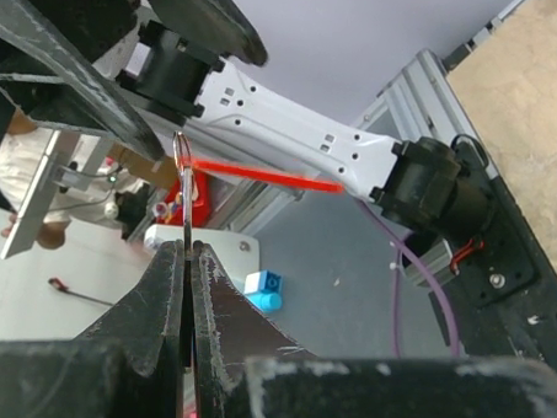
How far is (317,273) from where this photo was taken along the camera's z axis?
818 mm

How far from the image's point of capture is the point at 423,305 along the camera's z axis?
0.64m

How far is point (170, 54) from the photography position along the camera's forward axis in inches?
19.16

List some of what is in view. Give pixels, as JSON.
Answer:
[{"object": "keyring", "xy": [182, 149]}]

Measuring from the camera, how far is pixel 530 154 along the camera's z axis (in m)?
0.61

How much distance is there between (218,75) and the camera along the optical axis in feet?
1.67

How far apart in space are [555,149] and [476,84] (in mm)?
158

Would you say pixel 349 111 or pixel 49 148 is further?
pixel 49 148

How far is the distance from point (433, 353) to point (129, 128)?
0.53 metres

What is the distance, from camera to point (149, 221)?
161.1 centimetres

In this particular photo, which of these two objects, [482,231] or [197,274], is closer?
[197,274]

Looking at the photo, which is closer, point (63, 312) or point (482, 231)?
point (482, 231)

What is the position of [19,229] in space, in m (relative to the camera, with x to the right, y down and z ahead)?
(-0.613, 0.049, 1.188)

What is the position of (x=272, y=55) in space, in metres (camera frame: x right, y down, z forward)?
(-0.011, -0.228, 0.794)

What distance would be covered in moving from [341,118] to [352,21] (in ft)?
0.56

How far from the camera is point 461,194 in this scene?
0.58 metres

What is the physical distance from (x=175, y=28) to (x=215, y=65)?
12.66 inches

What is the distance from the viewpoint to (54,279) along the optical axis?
8.764ft
